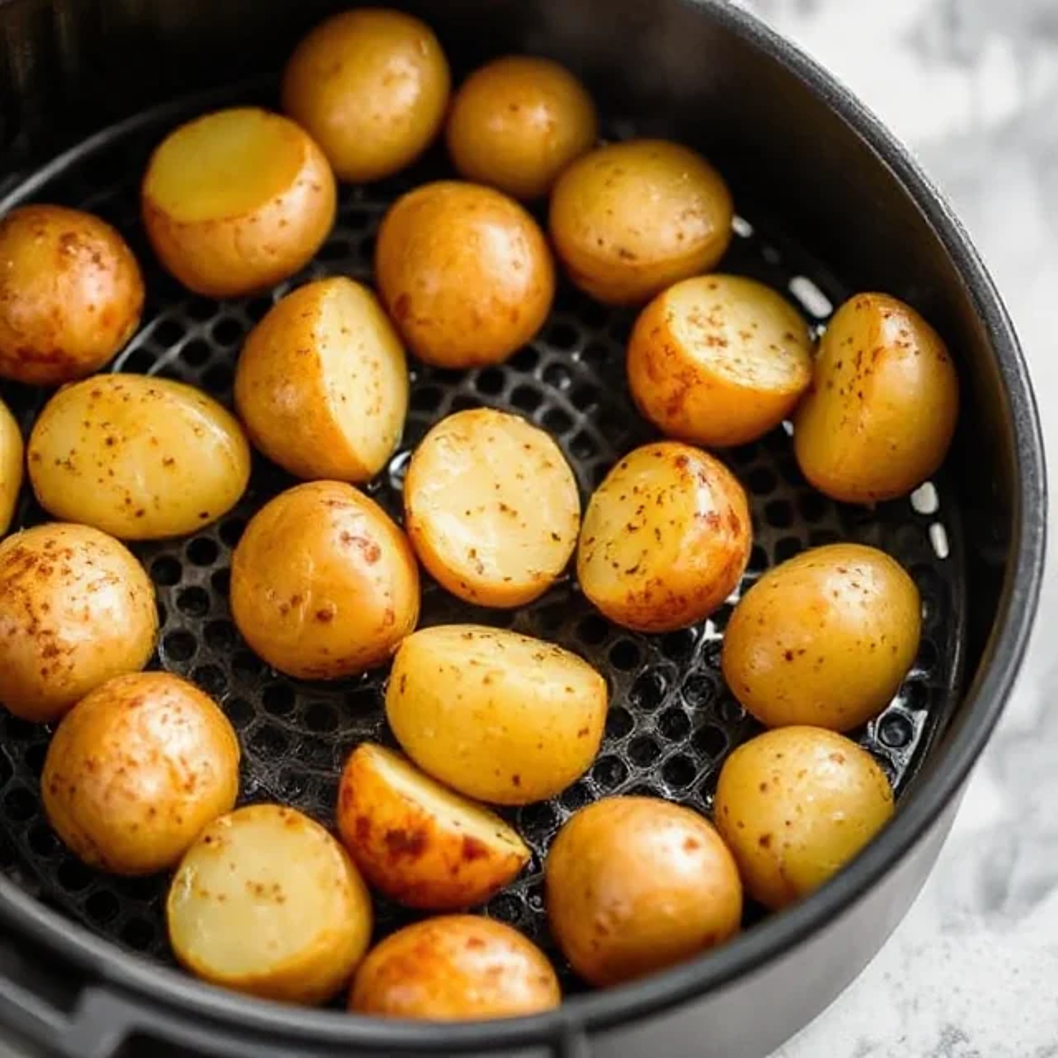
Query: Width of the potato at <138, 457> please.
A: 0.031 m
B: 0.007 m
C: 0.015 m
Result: A: 0.031 m
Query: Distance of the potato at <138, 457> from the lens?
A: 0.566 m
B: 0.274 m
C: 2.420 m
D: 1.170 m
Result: A: 0.566 m
